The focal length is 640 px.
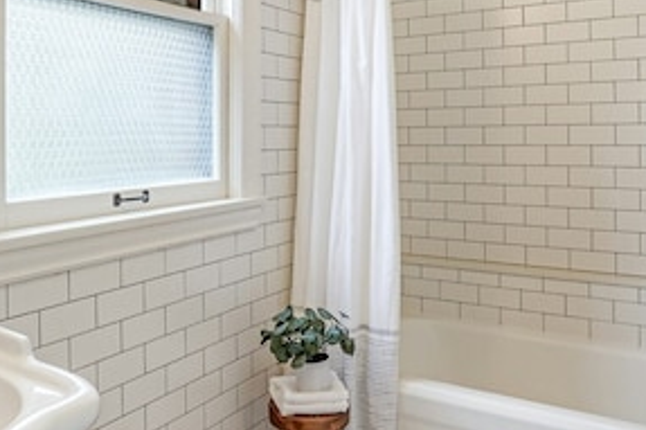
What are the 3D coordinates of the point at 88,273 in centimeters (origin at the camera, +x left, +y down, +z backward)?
(60, 15, -155)

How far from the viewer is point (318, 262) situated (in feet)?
7.55

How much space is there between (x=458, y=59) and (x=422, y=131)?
35 centimetres

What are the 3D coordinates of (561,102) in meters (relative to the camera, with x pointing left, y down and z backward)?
(-0.95, -0.47, -2.74)

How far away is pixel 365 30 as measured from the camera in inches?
86.6

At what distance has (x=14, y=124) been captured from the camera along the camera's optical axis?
1453 millimetres

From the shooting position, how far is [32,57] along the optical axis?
1.48 meters

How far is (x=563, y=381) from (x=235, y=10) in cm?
196

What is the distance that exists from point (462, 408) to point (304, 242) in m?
0.74

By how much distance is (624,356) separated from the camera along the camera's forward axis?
267cm

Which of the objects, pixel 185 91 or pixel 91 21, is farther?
pixel 185 91

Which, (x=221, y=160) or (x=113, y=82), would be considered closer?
(x=113, y=82)

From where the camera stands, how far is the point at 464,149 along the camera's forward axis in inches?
116

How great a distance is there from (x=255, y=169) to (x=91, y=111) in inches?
26.0

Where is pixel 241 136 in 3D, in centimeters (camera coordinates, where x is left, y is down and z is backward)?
(28, -27, -210)

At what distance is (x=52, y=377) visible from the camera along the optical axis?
94 cm

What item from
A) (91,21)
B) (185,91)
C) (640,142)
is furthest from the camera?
(640,142)

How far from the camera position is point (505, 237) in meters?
2.91

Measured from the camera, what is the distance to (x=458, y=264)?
9.76 ft

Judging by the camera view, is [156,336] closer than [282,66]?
Yes

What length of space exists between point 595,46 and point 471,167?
68 centimetres

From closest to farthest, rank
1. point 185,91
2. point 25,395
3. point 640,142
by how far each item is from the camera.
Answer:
point 25,395
point 185,91
point 640,142

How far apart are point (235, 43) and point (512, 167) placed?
1.39 m
